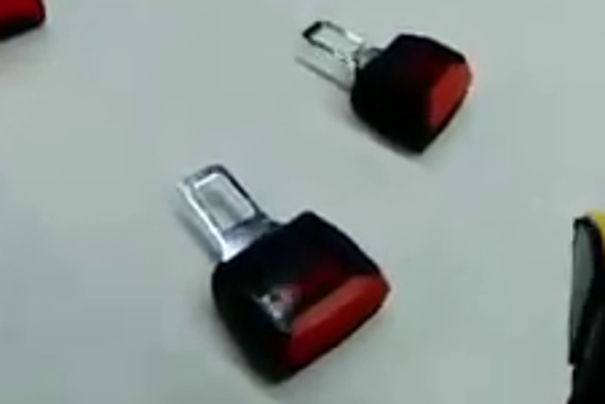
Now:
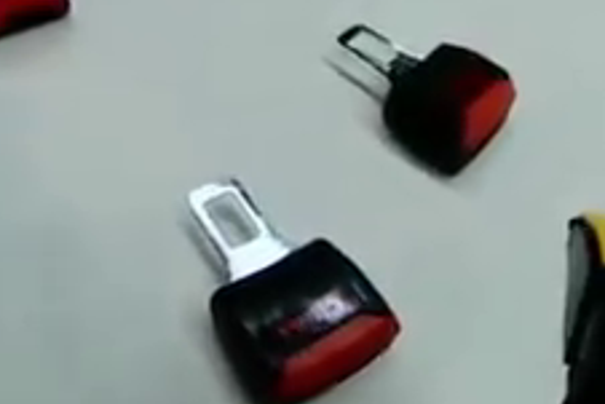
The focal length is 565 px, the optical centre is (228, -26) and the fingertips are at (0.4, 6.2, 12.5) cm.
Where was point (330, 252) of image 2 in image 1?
[318, 223]
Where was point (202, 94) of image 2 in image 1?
[178, 92]
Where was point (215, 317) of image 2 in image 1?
[216, 293]
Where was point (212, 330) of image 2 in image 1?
[213, 306]
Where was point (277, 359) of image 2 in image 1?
[283, 323]
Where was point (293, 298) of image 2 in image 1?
[288, 268]
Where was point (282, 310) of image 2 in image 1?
[280, 280]
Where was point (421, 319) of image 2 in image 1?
[406, 279]
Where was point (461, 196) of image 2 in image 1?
[429, 170]
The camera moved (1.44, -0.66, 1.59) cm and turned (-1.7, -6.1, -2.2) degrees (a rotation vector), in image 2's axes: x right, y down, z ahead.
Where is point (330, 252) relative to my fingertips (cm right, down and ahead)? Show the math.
Same point in image 1: (318, 223)
Lens distortion: too large to triangulate
Depth by eye ≈ 16.6 cm
Right of the camera ≈ 3.3 cm
Down from the camera ≈ 9.1 cm
From the fingertips = (right, down, depth) - fingertips = (3.3, 9.1, 16.6) - (0.4, 6.2, 12.5) = (2.9, 2.9, 4.1) cm
Between the fingers? no
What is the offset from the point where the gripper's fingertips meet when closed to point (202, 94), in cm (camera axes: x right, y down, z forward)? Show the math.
Same point in image 1: (178, 92)
Lens distortion: small
With the camera's turn undone = (178, 92) rotated by (1.7, 6.1, 2.2) degrees = (234, 73)
Disparity in x = 234 - 202 = 32 px
Pixels from centre = 234 - 228 = 6 px
Depth = (focal length · move right - pixels from centre · move ahead) / disparity = (565 · 1.44 - 6 · 1.59) / 32 = (813.6 - 9.54) / 32 = 804.06 / 32 = 25.1 cm
Right of the camera = (x - centre x) · depth / focal length = (202 - 228) · 25.1 / 565 = -1.2 cm
Down from the camera = (y - centre y) · depth / focal length = (94 - (-26)) · 25.1 / 565 = 5.3 cm
From the fingertips = (right, down, depth) - fingertips = (-1.2, 5.3, 25.1) - (0.4, 6.2, 12.5) = (-1.6, -0.9, 12.6) cm
Between the fingers? no
